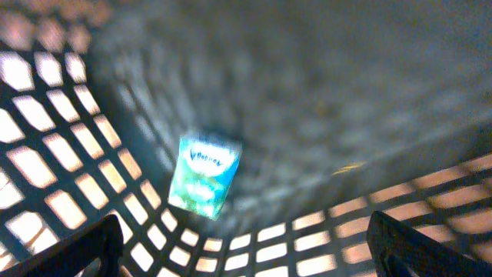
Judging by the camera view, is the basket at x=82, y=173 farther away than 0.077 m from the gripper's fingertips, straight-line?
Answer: Yes.
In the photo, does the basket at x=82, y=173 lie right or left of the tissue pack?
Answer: Left.
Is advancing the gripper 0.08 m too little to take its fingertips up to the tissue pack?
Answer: Yes.
